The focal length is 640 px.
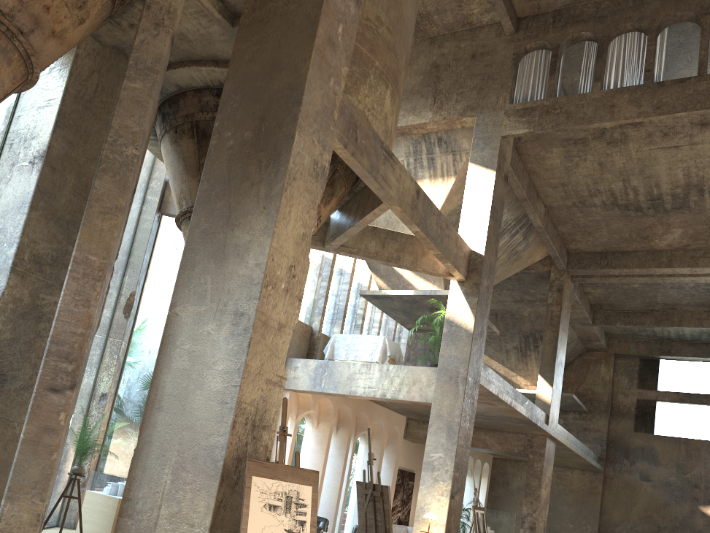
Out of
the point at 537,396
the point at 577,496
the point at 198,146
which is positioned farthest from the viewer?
the point at 577,496

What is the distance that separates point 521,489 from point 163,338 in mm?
23467

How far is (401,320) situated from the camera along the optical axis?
17.7m

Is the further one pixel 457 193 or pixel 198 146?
pixel 457 193

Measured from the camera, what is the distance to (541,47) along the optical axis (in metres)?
13.9

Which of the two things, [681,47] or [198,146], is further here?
[681,47]

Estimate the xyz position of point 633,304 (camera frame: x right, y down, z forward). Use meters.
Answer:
(9.67, 1.32, 22.44)

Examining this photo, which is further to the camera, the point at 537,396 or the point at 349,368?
the point at 537,396

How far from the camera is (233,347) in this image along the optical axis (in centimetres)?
558

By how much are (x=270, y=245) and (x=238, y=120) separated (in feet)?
5.13

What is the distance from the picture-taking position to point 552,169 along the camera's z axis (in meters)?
15.3

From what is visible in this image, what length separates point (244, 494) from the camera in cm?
490

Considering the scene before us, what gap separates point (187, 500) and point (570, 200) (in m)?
13.6

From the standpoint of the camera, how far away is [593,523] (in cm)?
2423

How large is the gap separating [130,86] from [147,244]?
214 inches

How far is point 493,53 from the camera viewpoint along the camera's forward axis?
1424cm

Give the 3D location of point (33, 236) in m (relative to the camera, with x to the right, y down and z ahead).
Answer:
(-3.78, -0.34, 7.62)

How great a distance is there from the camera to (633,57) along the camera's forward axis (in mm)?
12970

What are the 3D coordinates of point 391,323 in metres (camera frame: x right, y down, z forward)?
(1.09, 1.69, 19.14)

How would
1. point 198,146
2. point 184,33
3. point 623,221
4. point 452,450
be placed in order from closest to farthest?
point 184,33 < point 198,146 < point 452,450 < point 623,221

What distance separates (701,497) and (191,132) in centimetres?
2314

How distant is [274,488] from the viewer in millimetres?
5069

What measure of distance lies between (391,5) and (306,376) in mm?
7477
